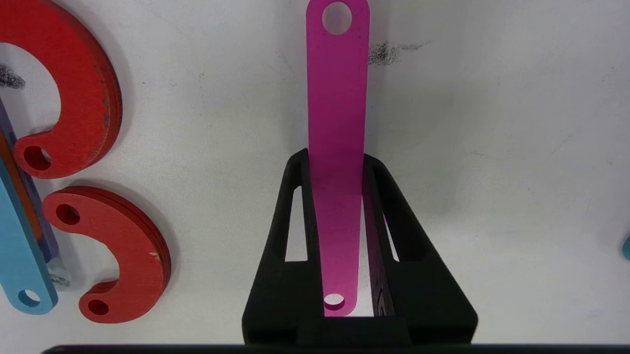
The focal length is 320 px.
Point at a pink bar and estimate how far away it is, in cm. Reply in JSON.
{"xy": [337, 98], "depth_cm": 10.0}
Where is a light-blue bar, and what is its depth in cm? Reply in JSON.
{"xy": [19, 246], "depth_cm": 13.2}
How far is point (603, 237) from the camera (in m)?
0.14
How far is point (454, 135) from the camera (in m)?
0.12
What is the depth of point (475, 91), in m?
0.12
